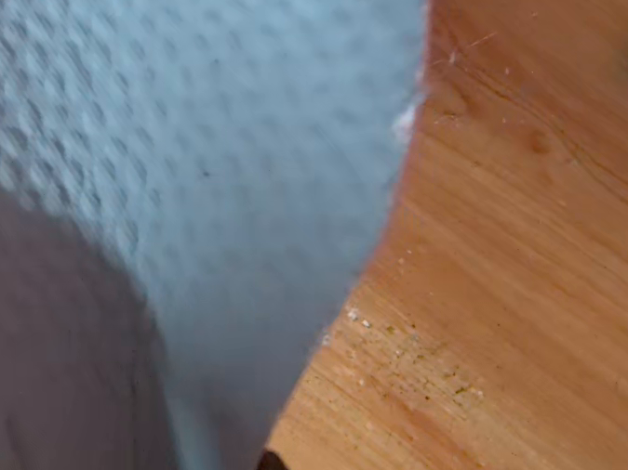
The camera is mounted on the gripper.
<question>More than 72 centimetres between the camera and the spot at (558, 437)? Write 1 for yes and 0 for no.</question>
<answer>0</answer>
<question>From where this photo was taken, how far away is the spot at (614, 283)? Use a full sentence.</question>
<answer>The spot at (614, 283) appears at a camera distance of 30.7 centimetres.</answer>
<question>In this picture, how far from the camera is the spot at (608, 24)? Use a full sentence.</question>
<answer>Measured from the camera, the spot at (608, 24) is 28.4 centimetres away.</answer>
<question>What is the distance between the spot at (608, 24) and the spot at (558, 437), measured point to point? Use a full sentence.</question>
<answer>The spot at (608, 24) and the spot at (558, 437) are 15.7 centimetres apart.</answer>
<question>what depth is the spot at (481, 46) at
Use a full sentence.</question>
<answer>The camera sees the spot at (481, 46) at a depth of 27.0 centimetres.</answer>
<question>What's the camera's distance to the spot at (459, 385)? Use a full sentence.</question>
<answer>The camera depth at the spot at (459, 385) is 29.5 centimetres.</answer>
<question>How much distance separates the camera from the spot at (411, 451)? Use a full sentence.</question>
<answer>Seen from the camera, the spot at (411, 451) lies at a depth of 29.5 centimetres.</answer>
